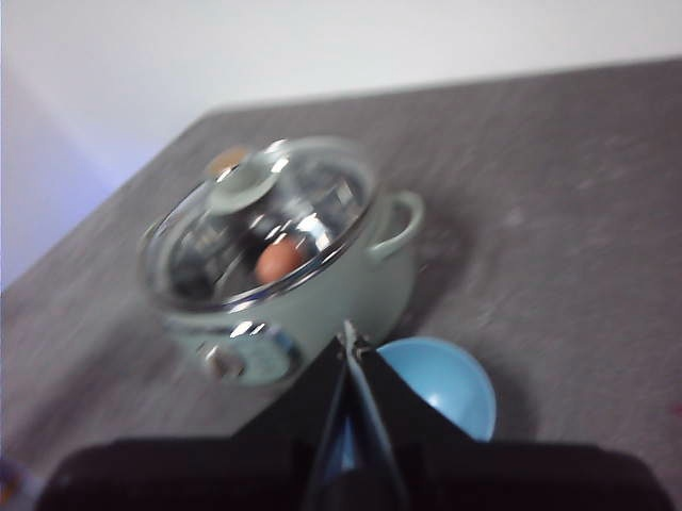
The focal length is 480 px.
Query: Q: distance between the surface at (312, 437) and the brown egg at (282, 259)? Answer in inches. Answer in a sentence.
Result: A straight line from the surface at (312, 437) to the brown egg at (282, 259) would be 15.8 inches long.
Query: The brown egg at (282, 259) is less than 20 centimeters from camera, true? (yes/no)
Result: No.
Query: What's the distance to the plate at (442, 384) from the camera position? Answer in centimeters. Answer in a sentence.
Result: The plate at (442, 384) is at a depth of 38.6 centimeters.
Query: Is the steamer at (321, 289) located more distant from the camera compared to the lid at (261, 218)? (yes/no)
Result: No.
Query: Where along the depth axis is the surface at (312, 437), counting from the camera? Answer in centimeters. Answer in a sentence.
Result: Along the camera's viewing axis, the surface at (312, 437) is 7.8 centimeters out.
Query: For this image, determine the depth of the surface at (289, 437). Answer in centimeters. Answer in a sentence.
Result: The surface at (289, 437) is at a depth of 7.7 centimeters.
